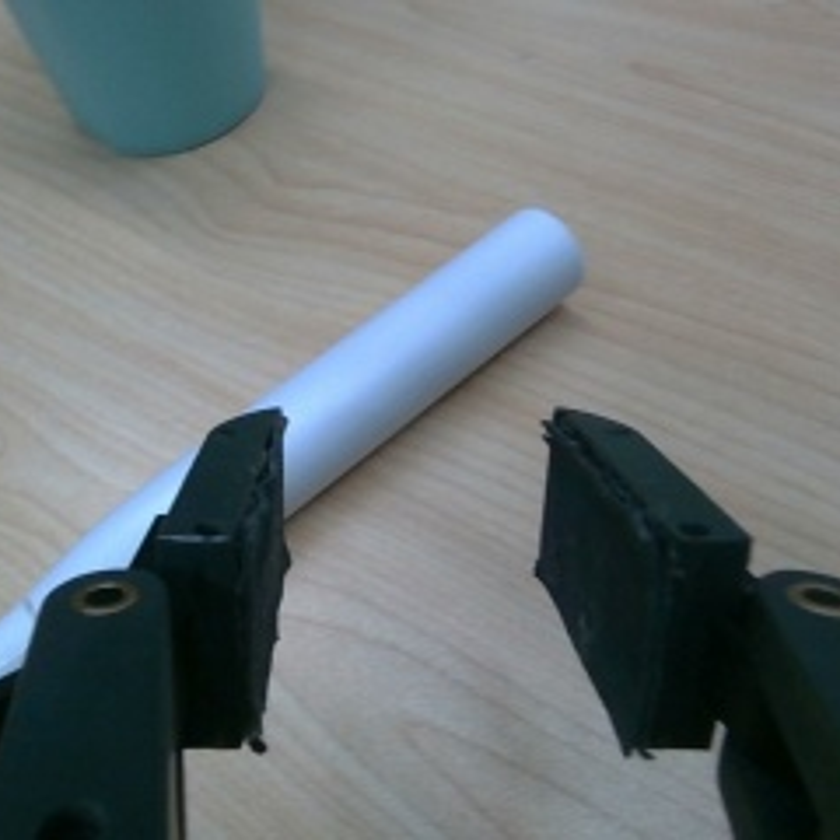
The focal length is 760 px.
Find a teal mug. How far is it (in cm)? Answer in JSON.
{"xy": [155, 64], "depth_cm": 23.3}
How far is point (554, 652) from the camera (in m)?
0.15
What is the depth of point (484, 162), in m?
0.24
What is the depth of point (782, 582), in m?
0.07
